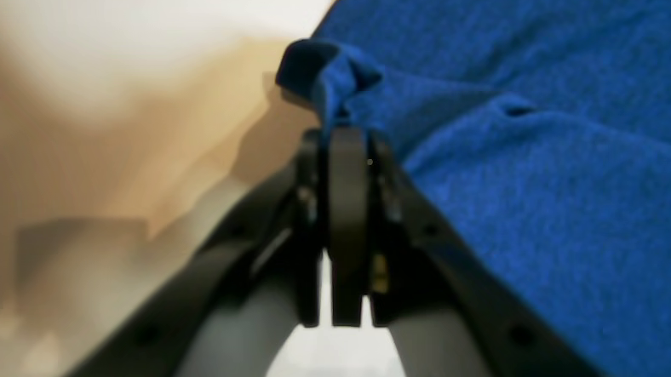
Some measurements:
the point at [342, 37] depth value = 17.2 centimeters
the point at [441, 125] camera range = 15.6 centimeters
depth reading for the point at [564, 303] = 16.7 centimeters
